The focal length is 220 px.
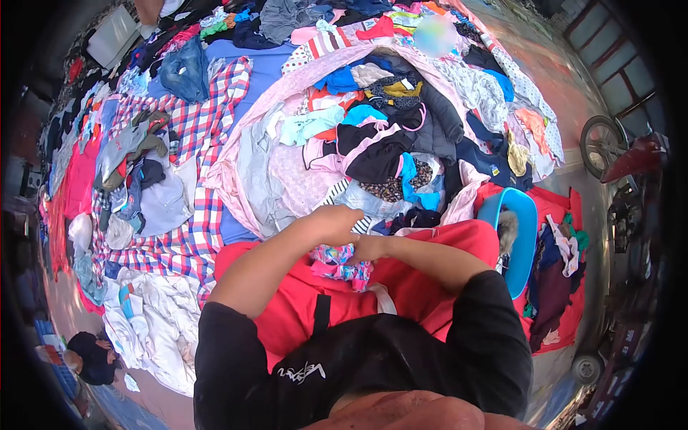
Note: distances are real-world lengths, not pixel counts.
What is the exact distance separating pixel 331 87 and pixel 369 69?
0.198m

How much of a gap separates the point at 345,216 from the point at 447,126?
71.0 centimetres

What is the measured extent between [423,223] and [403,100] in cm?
54.4

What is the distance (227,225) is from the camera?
0.881 metres

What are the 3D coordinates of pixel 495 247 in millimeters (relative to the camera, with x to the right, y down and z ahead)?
(373, 104, 426)

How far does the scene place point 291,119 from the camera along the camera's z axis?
0.960 meters

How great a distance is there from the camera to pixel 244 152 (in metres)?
0.942

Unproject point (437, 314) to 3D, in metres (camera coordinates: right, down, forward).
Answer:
(0.231, 0.261, 0.437)

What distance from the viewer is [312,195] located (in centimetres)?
92.9

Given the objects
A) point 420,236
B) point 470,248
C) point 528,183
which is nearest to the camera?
point 470,248

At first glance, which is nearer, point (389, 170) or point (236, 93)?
point (389, 170)

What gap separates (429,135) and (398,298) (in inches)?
27.34

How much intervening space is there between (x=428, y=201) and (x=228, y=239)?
876 mm

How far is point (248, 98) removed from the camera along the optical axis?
3.500 feet

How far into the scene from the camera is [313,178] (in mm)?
928

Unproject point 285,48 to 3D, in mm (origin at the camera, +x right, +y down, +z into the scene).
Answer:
(-339, -973, 1092)

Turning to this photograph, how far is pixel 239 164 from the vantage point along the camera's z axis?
93.0 cm

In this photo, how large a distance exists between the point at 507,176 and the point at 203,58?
2.008 m

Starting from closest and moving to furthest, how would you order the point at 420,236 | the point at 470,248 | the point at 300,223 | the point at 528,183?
1. the point at 300,223
2. the point at 470,248
3. the point at 420,236
4. the point at 528,183

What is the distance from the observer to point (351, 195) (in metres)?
0.902

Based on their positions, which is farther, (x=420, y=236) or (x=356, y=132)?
(x=356, y=132)

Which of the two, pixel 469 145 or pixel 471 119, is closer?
pixel 469 145

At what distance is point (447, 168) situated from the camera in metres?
0.870
